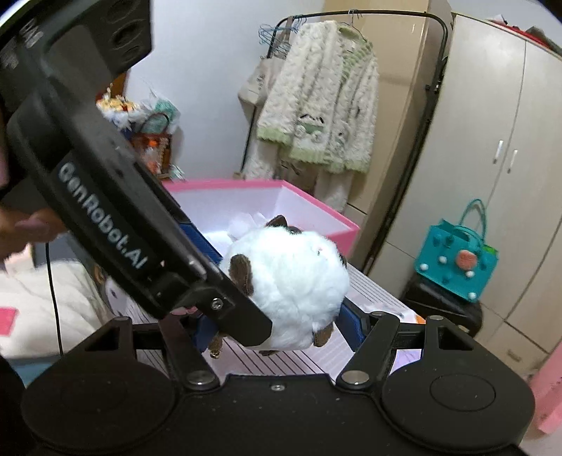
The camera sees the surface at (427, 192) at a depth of 95.9cm.
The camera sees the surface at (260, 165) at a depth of 101.7cm.
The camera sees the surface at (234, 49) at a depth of 114.8cm.
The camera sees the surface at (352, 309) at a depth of 11.4cm.
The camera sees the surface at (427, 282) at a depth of 85.9cm.
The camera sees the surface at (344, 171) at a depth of 122.8cm.
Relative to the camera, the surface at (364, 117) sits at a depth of 103.5cm.
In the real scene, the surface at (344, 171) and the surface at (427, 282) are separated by 66.4cm, point to point.
